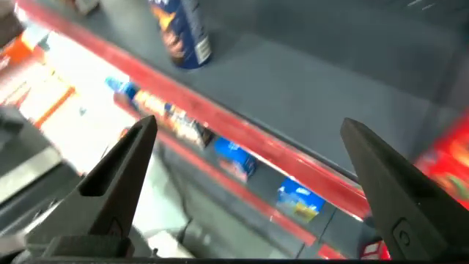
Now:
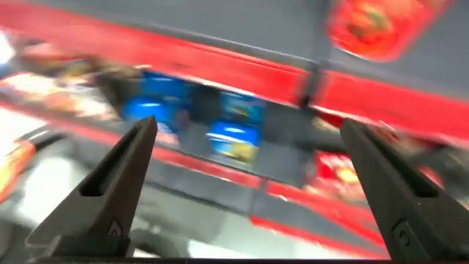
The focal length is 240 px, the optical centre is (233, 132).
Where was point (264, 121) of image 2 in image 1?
hidden
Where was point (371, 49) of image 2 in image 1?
hidden
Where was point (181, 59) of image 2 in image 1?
[271, 154]
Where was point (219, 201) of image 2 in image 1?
[269, 235]
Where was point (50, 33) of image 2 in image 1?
[182, 106]
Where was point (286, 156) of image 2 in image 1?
[347, 224]
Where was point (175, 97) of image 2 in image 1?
hidden
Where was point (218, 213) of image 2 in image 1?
[266, 245]
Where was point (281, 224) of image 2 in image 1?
out of view
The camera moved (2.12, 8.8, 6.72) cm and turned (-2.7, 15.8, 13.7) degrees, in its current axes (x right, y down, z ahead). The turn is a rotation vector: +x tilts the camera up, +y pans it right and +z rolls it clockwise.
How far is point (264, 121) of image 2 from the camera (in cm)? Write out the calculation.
Match in image 1: hidden, so can't triangulate
Depth by eye ≈ 64.4 cm
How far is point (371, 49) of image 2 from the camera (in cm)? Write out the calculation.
Match in image 1: hidden, so can't triangulate
Depth by eye ≈ 20.9 cm
